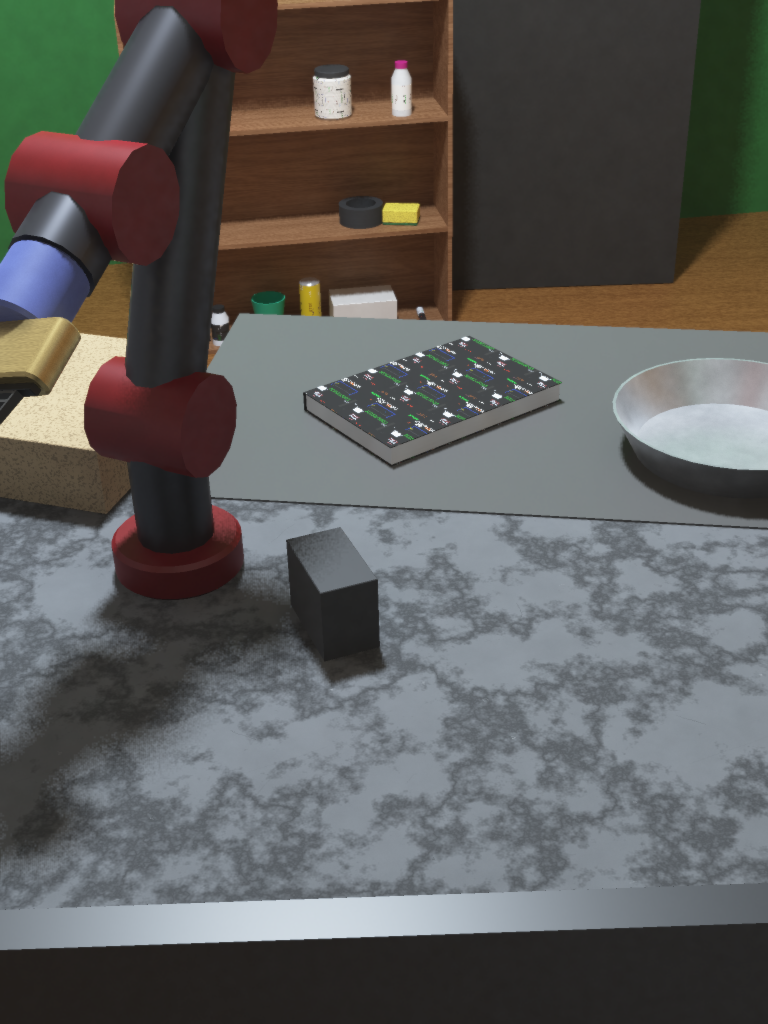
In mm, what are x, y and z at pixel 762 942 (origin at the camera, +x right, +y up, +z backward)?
(149, -169, -517)

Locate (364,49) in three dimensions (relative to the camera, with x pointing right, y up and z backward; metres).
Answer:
(-0.048, 1.128, -3.205)

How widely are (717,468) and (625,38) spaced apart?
2428mm

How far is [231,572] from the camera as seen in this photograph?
1.150 meters

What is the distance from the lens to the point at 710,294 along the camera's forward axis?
3610 mm

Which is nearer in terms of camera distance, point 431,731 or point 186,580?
point 431,731

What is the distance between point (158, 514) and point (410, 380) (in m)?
0.414

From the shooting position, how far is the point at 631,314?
3.507 m

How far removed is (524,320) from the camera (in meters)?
3.491

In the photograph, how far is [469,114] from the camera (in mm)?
3418

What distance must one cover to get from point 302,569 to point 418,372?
1.480 feet

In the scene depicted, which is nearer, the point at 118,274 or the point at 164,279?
the point at 164,279

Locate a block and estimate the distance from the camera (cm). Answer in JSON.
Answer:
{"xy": [333, 593], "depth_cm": 102.6}

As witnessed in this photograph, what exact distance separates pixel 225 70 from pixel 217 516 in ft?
1.260

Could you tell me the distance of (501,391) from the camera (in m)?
1.404

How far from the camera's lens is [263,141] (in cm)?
328.2

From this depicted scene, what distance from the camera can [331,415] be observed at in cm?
138.6

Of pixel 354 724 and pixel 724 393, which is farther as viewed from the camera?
pixel 724 393
